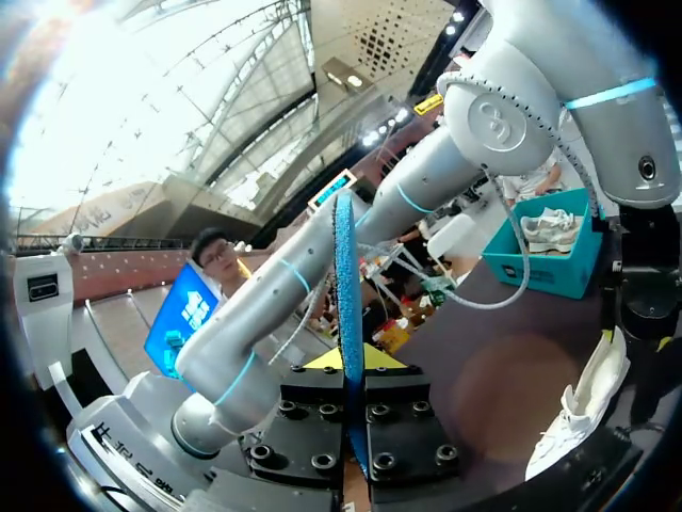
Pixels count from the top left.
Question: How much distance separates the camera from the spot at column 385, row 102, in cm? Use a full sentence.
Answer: The distance from the camera to the spot at column 385, row 102 is 552 cm.

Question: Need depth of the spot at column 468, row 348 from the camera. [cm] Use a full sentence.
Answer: Measured from the camera, the spot at column 468, row 348 is 59 cm away.

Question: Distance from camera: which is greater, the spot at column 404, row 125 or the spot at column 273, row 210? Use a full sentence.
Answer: Of the spot at column 404, row 125 and the spot at column 273, row 210, the one sitting further away is the spot at column 273, row 210.

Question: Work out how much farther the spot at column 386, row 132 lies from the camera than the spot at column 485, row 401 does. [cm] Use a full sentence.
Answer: Relative to the camera, the spot at column 386, row 132 is deeper than the spot at column 485, row 401 by 584 cm.

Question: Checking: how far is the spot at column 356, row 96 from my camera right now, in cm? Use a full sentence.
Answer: As far as I can tell, the spot at column 356, row 96 is 534 cm from the camera.

